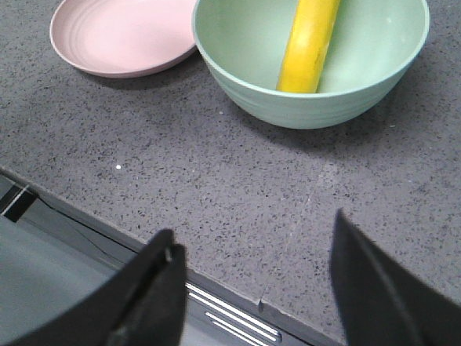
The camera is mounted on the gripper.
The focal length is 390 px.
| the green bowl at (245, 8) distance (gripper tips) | 33 cm |
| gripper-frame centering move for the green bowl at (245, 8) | 1 cm to the left / 7 cm up |
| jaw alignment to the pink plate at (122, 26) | 16 cm to the left / 4 cm up |
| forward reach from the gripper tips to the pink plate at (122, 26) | 41 cm |
